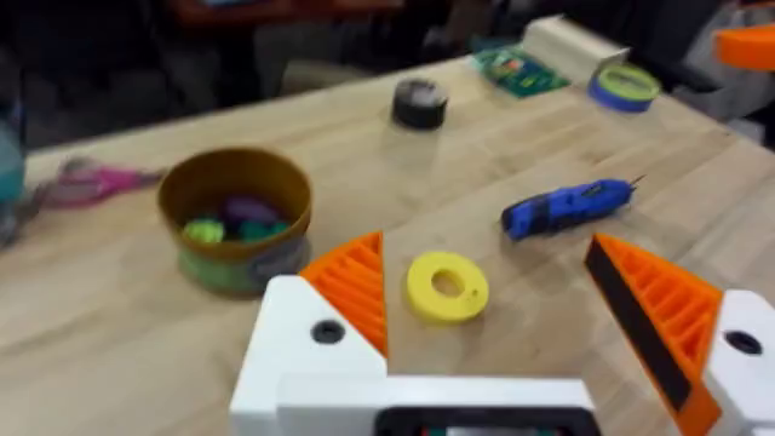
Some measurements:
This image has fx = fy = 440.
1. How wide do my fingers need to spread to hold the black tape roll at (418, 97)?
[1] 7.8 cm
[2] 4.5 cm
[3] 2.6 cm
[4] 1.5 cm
1
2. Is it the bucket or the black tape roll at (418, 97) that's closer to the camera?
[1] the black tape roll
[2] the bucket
2
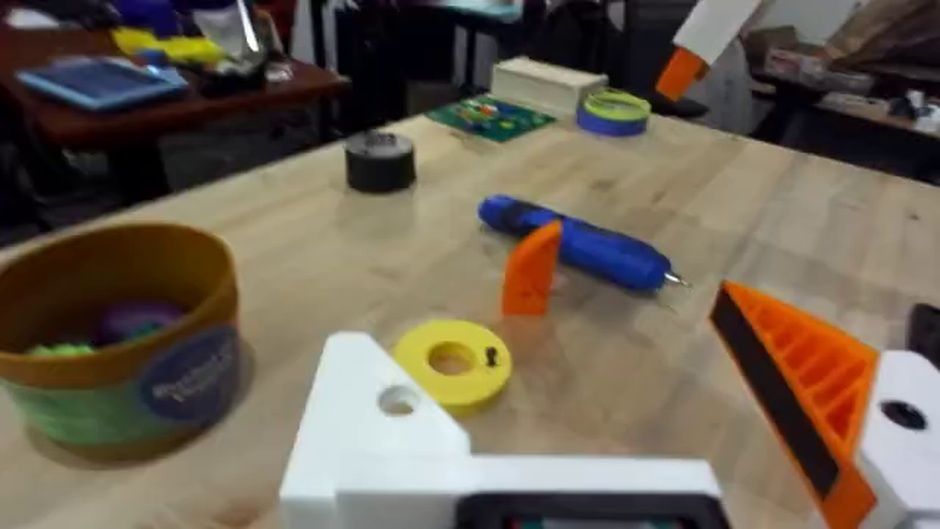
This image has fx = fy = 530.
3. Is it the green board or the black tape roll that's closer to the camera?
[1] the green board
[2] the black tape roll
2
